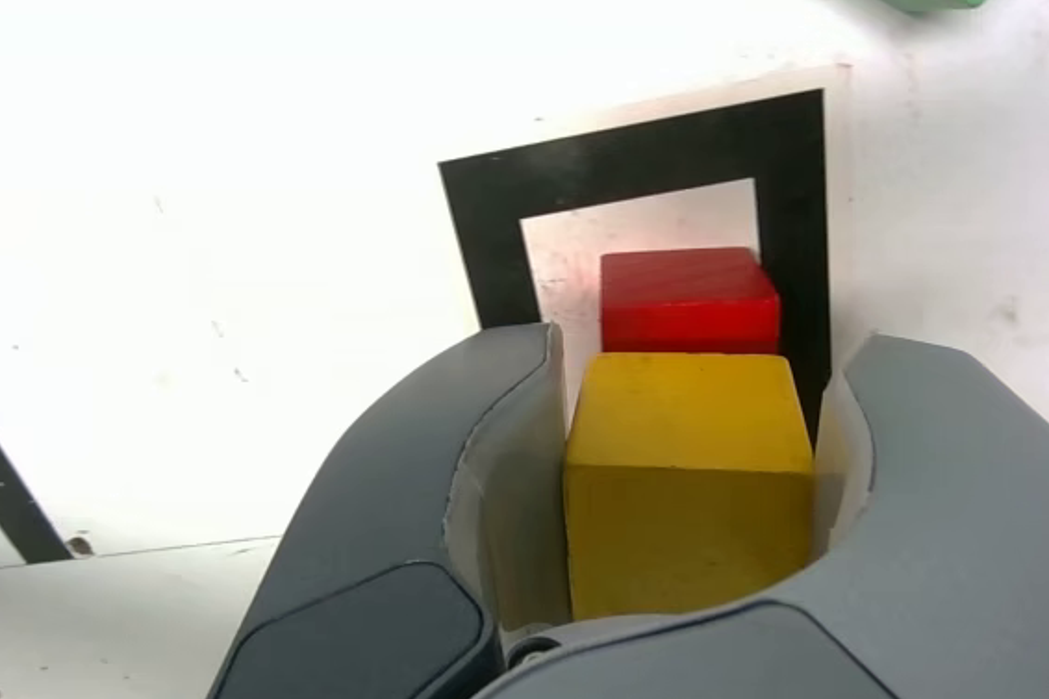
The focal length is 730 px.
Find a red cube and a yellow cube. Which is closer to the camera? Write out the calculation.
Red cube: at (688, 299), depth ≈ 16.1 cm
Yellow cube: at (688, 481), depth ≈ 11.5 cm
Depths: 11.5 < 16.1
Closer to the camera: yellow cube
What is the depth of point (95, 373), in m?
0.222
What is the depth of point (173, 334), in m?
0.215
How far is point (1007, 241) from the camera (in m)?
0.189
